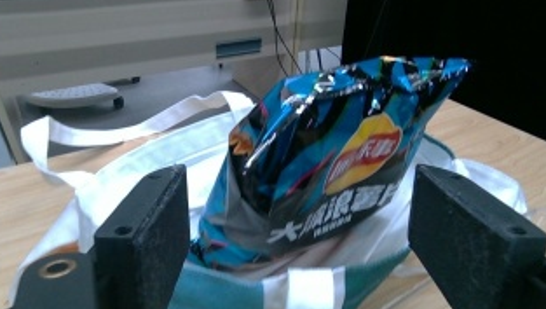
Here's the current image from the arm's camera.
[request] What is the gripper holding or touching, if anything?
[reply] Nothing clearly; its jaws are open
[request] Estimate the distance between the camera and pixel (337, 177). [millimetres] No need to be exact. Digits only.
[reply] 222
[request] Roughly how much farther back than pixel (204, 306) is pixel (391, 147) in millimetres? No need to be exact. Digits only.
[reply] 45
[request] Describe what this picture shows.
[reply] A shiny blue and black bag of chips sits in an open white and teal cloth bag on a wooden table, with two dark gripper fingers in the foreground.
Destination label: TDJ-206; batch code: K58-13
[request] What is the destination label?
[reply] TDJ-206
[request] Which is farther from the spot the photo was taken from, pixel (211, 49) or pixel (302, 294)?
[reply] pixel (211, 49)
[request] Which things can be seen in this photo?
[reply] A shiny blue and black snack bag, a white and teal cloth bag with straps, a wooden table, some cables, a chair base and two dark gripper fingers.
